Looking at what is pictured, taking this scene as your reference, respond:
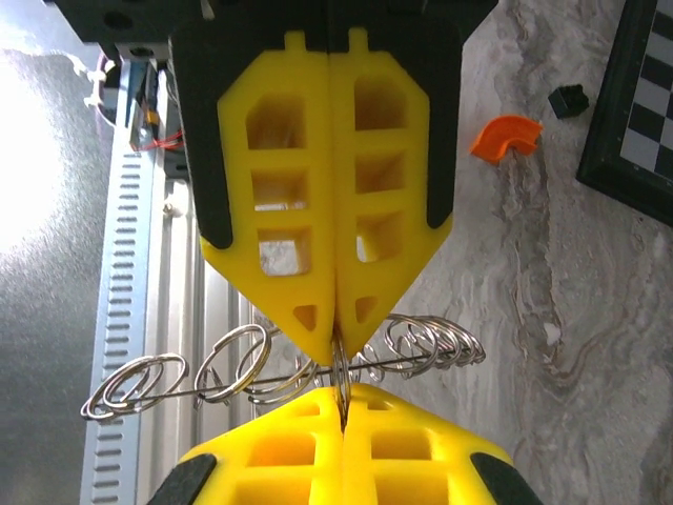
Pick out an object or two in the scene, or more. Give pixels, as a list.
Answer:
- keyring [284, 374]

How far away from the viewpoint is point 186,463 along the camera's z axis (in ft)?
0.20

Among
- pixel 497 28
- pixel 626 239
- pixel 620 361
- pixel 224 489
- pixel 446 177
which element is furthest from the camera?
pixel 497 28

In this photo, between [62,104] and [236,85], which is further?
[62,104]

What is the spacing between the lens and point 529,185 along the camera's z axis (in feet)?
1.49

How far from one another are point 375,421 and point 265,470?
0.89 inches

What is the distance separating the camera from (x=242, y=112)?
71mm

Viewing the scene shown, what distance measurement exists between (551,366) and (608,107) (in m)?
0.31

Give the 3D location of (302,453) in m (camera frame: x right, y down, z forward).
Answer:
(-0.006, 0.036, 0.072)

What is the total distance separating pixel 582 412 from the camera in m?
0.39

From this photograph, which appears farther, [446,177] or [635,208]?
[635,208]

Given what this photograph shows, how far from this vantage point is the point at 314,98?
0.239ft

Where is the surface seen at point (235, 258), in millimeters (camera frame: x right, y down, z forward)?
(-19, 1, 77)

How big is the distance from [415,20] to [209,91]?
0.04 m

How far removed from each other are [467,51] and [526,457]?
1.480ft

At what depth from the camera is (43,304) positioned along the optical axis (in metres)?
0.34

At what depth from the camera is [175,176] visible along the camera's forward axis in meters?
0.39

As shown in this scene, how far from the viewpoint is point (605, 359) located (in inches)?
15.97
